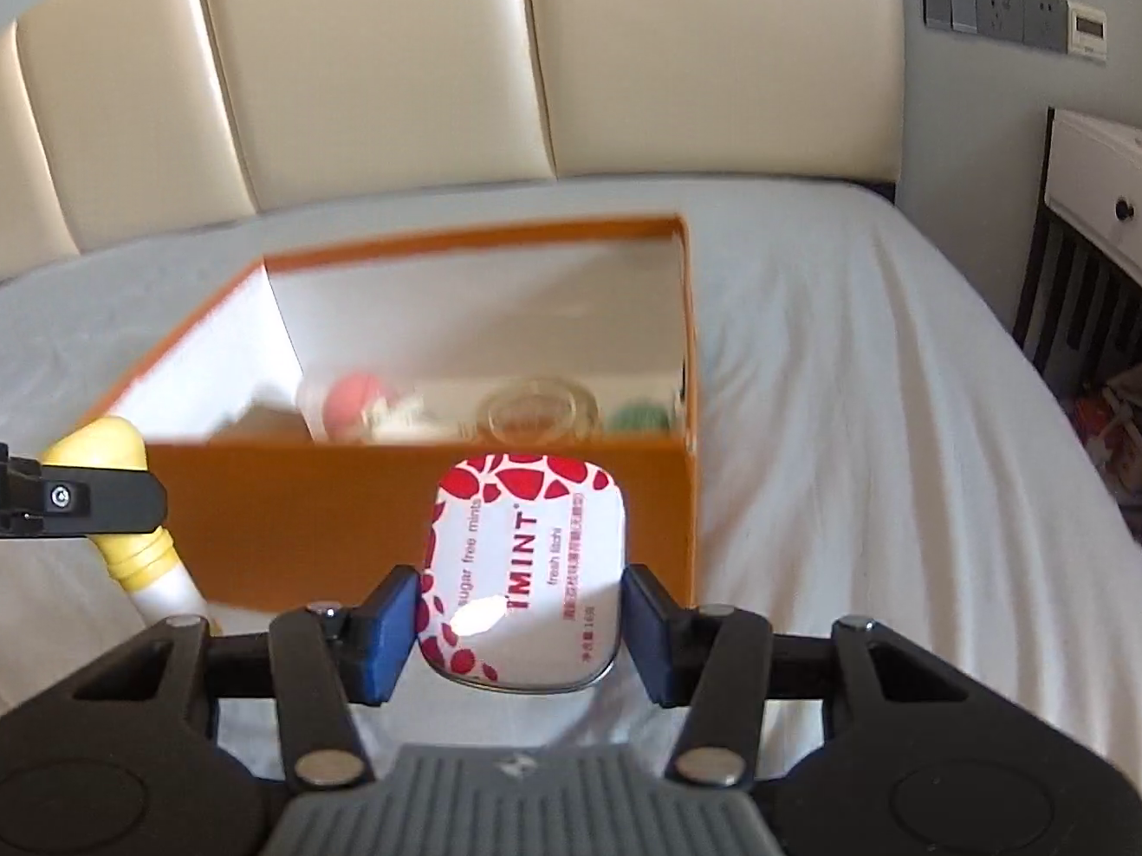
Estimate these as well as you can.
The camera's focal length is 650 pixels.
Q1. To reach the orange box located at (326, 527), does the red-and-white IMINT mint tin located at (529, 570) need to go left or right, judging by the image? Return JSON.
A1. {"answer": "left"}

Q2. The cream padded headboard located at (447, 59) stays where it is. Does the orange box located at (326, 527) need to move up or down in the image to get there? Return JSON.
A2. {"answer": "up"}

Q3. If the cream padded headboard located at (447, 59) stays put, does the orange box located at (326, 527) need a nudge closer to the camera or farther from the camera to meet it? Return JSON.
A3. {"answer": "farther"}

Q4. Is the red-and-white IMINT mint tin located at (529, 570) too wide to grasp if the fingers open to 0.019 metres? Return JSON.
A4. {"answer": true}

Q5. To head to the cream padded headboard located at (447, 59), should the red-and-white IMINT mint tin located at (529, 570) move down or up in the image? Return JSON.
A5. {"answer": "up"}

Q6. Is the red-and-white IMINT mint tin located at (529, 570) at a larger or smaller distance from the camera than the cream padded headboard located at (447, 59)? Say farther or closer. Return JSON.
A6. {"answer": "closer"}

